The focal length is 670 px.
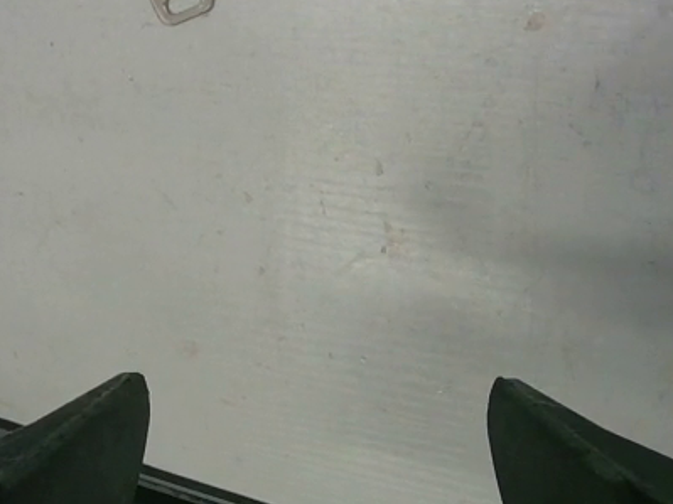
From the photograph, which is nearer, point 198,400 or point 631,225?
point 631,225

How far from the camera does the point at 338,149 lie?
219mm

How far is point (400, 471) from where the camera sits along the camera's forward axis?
0.246 metres

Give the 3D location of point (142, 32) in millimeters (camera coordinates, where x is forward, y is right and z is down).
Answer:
(235, -67, -75)

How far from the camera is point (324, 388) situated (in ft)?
0.813

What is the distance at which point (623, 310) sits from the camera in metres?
0.197

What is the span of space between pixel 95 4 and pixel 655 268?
20.5 centimetres

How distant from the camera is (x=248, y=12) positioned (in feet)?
0.712

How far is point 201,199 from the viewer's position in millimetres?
245

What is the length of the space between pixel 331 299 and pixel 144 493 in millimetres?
153

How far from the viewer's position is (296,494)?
0.270 metres

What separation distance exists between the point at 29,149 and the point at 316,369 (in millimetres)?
148

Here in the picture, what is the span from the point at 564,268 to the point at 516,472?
0.092m

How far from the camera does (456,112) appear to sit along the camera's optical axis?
20.0cm

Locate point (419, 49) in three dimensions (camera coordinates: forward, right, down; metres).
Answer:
(0.199, 0.024, -0.059)

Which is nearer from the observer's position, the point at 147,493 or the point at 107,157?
the point at 107,157

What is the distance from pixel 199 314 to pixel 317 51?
0.366ft

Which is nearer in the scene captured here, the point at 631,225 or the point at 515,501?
the point at 515,501

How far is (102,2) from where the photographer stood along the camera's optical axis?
238 mm

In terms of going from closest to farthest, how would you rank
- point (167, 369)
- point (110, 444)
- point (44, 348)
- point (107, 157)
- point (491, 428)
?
point (110, 444) < point (491, 428) < point (107, 157) < point (167, 369) < point (44, 348)

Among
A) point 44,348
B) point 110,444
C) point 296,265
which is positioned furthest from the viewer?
point 44,348

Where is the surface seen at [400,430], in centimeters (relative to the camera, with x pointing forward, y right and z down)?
(24.0, 2.4, 6.6)

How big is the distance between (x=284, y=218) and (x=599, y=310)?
10.7 cm
